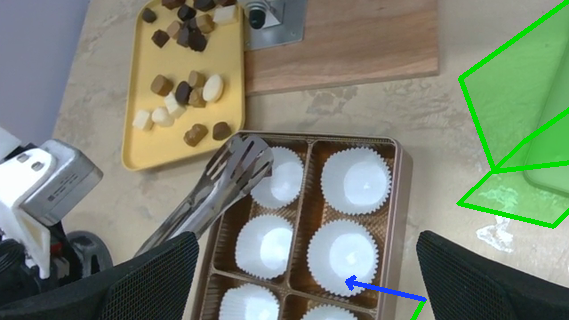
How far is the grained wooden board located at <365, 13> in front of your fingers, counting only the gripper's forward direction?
37.5 centimeters
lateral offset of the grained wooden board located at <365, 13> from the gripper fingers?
right: 7.2 centimeters
